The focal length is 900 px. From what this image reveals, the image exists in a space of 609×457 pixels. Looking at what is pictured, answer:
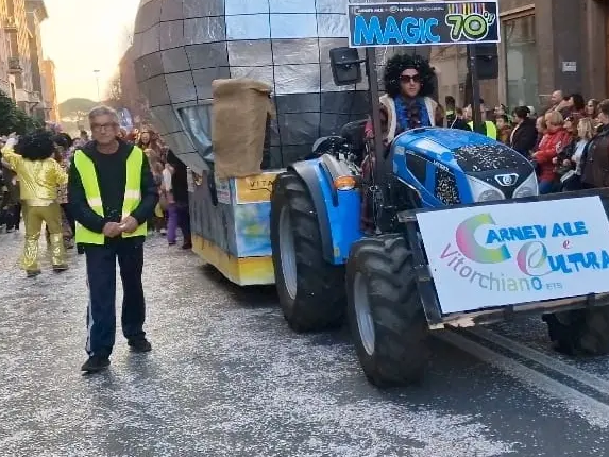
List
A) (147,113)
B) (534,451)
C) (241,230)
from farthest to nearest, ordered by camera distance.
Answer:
1. (147,113)
2. (241,230)
3. (534,451)

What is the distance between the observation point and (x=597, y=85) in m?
17.1

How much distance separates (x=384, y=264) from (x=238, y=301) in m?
3.48

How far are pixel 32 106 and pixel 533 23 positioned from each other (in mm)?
65005

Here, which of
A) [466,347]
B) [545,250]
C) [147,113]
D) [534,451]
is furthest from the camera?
[147,113]

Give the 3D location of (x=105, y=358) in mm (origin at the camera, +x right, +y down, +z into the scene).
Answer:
(-1283, 847, 6095)

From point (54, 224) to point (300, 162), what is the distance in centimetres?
483

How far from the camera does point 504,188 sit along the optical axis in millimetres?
5043

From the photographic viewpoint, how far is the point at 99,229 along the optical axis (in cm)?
596

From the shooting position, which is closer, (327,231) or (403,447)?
(403,447)

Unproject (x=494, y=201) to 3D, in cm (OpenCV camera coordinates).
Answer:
(103, -15, 483)

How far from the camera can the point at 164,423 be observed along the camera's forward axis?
4880mm

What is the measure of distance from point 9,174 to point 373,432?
1380cm

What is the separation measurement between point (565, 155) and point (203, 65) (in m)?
4.32

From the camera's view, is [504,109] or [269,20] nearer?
[269,20]

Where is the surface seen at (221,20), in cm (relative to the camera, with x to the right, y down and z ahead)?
(-69, -174, 765)

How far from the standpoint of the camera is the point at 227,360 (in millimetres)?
6041

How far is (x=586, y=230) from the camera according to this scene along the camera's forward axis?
16.1 ft

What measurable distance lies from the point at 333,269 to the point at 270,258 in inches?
49.9

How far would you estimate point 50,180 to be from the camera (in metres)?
10.6

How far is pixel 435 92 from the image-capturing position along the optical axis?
631 cm

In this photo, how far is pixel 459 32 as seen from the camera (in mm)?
5699
